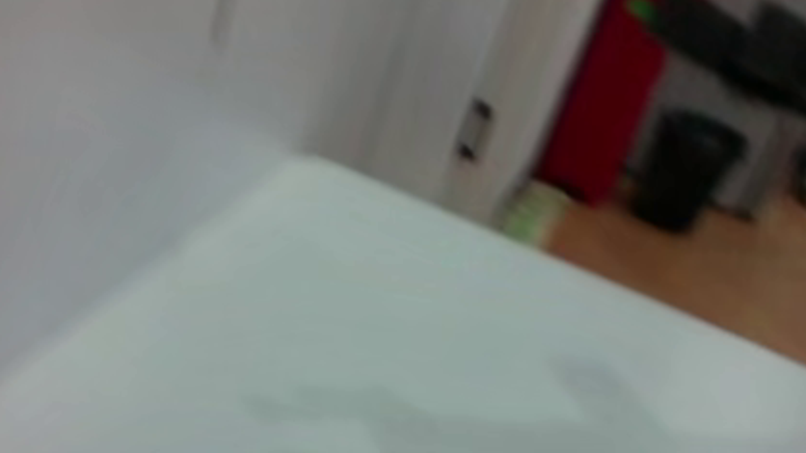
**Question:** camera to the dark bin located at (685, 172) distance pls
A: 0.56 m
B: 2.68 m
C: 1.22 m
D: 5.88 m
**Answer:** B

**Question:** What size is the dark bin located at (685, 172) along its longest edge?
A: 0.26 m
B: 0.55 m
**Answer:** A

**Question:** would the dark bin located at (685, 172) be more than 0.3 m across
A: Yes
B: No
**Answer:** B

